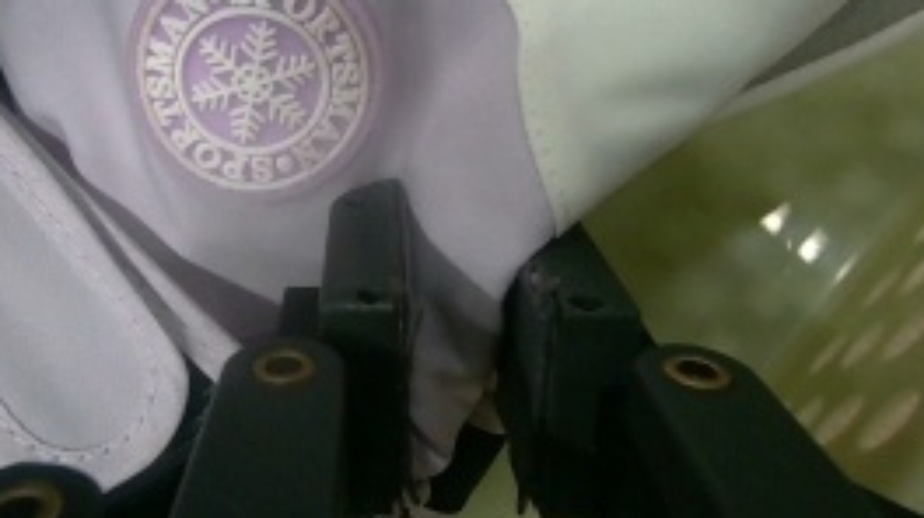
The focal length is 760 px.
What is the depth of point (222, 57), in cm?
8.7
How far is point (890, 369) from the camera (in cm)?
9.8
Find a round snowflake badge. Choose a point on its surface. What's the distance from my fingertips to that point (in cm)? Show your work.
Where the fingertips would meet: pixel (430, 260), depth ≈ 11.2 cm
Round snowflake badge: pixel (250, 33), depth ≈ 8.7 cm
Ahead = object depth − fingertip depth = 8.7 − 11.2 = -2.5 cm
Right of the fingertips ≈ -2.2 cm
Down from the fingertips ≈ -2.7 cm
Total distance = √(ahead² + right² + down²) = √((-2.5)² + (-2.2)² + (-2.7)²) = 4.3 cm
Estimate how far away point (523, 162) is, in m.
0.09
